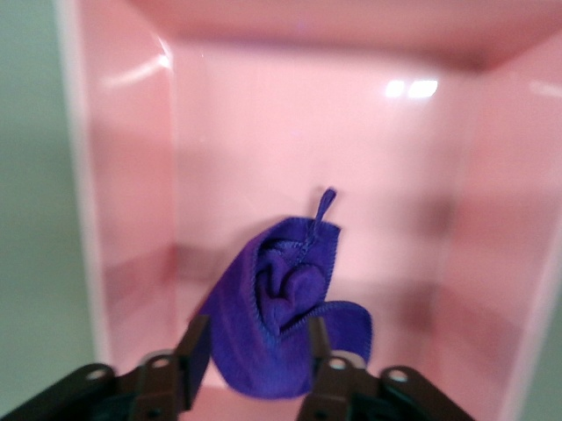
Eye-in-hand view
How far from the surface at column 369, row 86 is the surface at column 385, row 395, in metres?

0.200

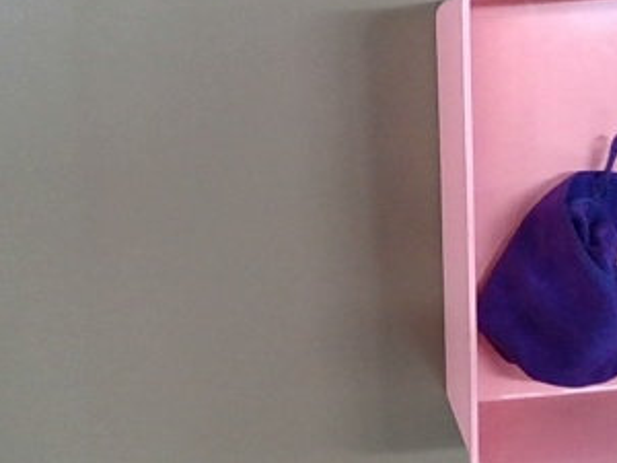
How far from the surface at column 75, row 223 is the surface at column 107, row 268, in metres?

0.041

